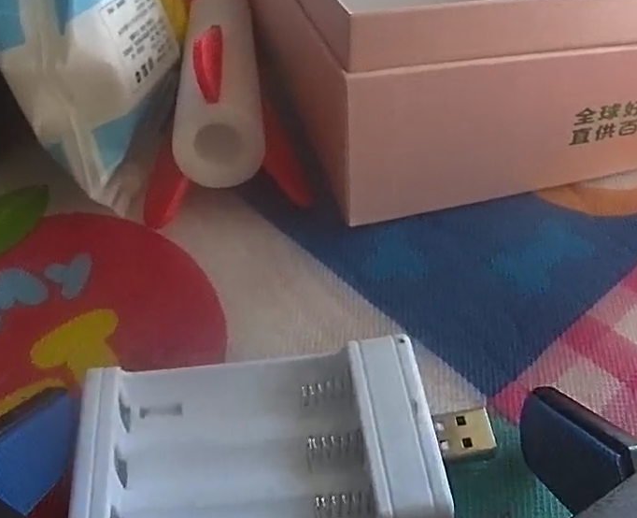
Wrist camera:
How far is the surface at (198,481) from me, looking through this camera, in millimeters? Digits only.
145

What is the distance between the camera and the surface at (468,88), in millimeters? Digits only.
187

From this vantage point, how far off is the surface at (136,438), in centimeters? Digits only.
15.1

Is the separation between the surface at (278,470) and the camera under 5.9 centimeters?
Nope

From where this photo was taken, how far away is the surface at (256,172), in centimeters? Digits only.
23.8

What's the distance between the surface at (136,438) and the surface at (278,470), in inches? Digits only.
1.3

